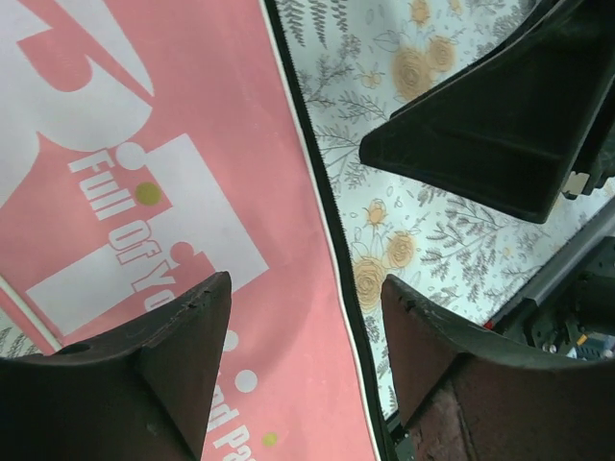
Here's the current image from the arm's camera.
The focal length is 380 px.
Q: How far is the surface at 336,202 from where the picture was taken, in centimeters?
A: The surface at 336,202 sits about 27.1 centimeters away.
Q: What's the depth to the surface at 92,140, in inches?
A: I'd say 6.9 inches.
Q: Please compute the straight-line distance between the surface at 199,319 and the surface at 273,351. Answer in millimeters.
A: Looks like 115 millimeters.
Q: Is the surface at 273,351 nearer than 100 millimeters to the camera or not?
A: No
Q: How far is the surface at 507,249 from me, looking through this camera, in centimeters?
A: About 37.0 centimeters.
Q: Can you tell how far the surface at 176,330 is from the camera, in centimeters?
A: Depth: 8.8 centimeters.
